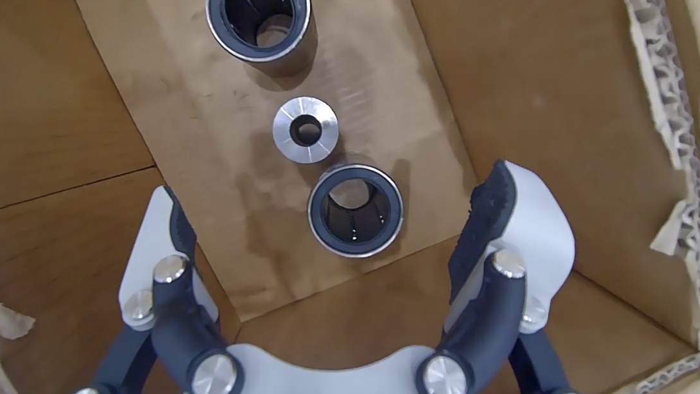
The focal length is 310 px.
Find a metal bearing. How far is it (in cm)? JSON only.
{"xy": [259, 1], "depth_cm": 17.3}
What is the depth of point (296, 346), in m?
0.191
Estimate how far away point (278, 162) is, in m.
0.224
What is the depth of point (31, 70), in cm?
14.9
